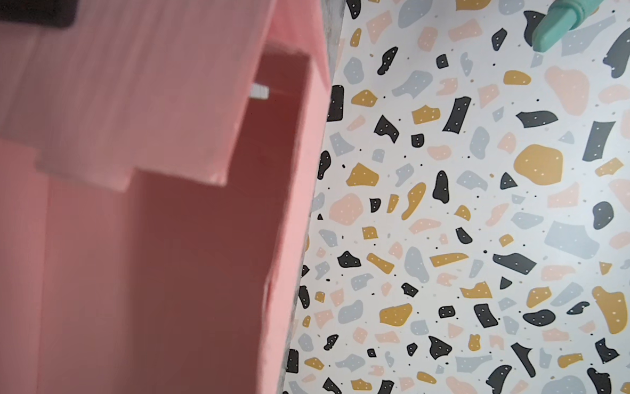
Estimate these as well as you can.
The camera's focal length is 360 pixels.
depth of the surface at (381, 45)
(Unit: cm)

61.7 cm

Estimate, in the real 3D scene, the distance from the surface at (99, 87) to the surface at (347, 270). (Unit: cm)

65.8 cm

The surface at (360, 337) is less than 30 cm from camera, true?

no

